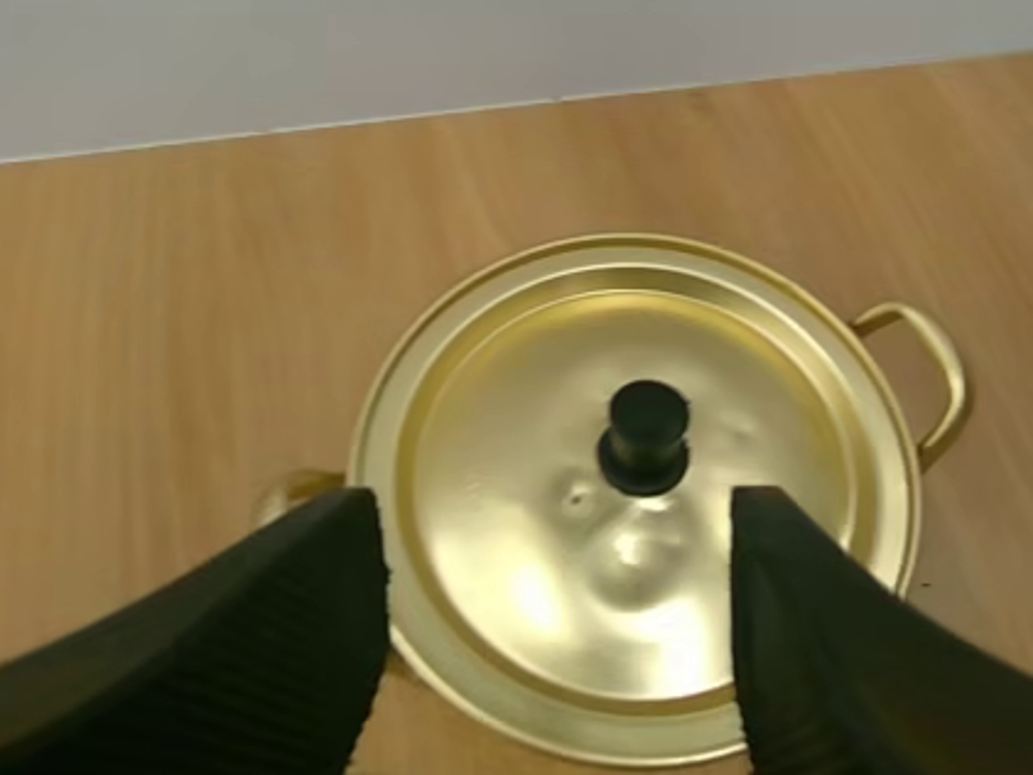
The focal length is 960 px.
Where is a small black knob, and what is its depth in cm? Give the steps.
Location: (644, 450)
Edge pixels: (644, 381), (644, 496)
Size in the image = 496 - 381 = 115 px
True size ≈ 3.4 cm
Depth = focal length × true size / size in the image = 960 × 3.4 / 115 = 28.4 cm
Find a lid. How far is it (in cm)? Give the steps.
Location: (568, 423)
Edge pixels: (432, 681), (811, 297)
Size in the image = √((811 - 432)² + (681 - 297)²) = 540 px
True size ≈ 16.9 cm
Depth = focal length × true size / size in the image = 960 × 16.9 / 540 = 30.0 cm
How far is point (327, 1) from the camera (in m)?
0.40
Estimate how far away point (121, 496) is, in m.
0.34
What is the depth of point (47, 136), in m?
0.41
